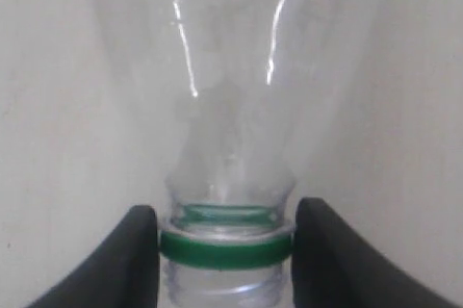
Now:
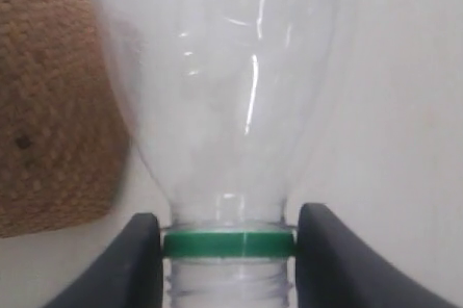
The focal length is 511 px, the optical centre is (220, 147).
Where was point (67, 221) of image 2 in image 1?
out of view
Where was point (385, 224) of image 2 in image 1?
[226, 154]
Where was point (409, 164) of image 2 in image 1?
[265, 36]
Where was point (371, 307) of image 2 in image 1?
on the gripper
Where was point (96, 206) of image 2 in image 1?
out of view
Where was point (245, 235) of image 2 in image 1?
moved
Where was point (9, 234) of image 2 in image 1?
out of view
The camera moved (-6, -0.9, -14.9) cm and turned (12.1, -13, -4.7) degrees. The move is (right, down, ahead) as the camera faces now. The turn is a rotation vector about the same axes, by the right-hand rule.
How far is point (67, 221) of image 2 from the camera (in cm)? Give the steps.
Same point in image 1: out of view, so can't triangulate
Estimated depth ≈ 37.1 cm
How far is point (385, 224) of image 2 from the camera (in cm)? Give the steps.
Same point in image 1: (226, 154)
Lens distortion: small
Corrected for the turn = (226, 154) rotated by (-12.1, 13, 4.7) degrees = (341, 272)
Parallax in y = 272 - 224 = 48 px
Pixels from centre = 272 - 147 = 125 px
Depth = (focal length * move down - pixels from centre * move ahead) / parallax = (511 * (-0.9) - 125 * (-14.9)) / 48 = (-459.9 - (-1862.5)) / 48 = 1402.6 / 48 = 29.2 cm
